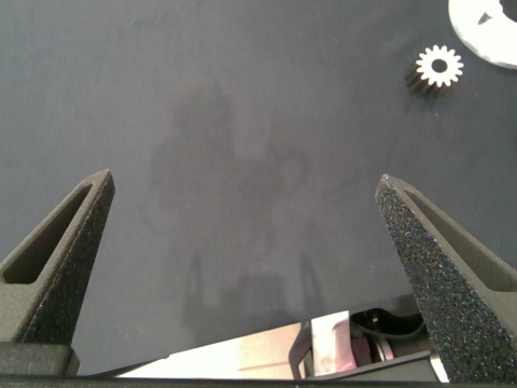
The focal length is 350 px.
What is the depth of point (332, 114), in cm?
35.7
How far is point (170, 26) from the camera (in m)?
0.39
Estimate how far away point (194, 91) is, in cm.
37.4
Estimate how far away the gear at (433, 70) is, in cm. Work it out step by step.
Actual size ≈ 4.0 cm
Edge pixels: (418, 56), (448, 85)
Apparent size = √((448 − 418)² + (85 − 56)²) = 42 px
Depth = focal length × actual size / apparent size = 350 × 4.0 / 42 = 33.3 cm
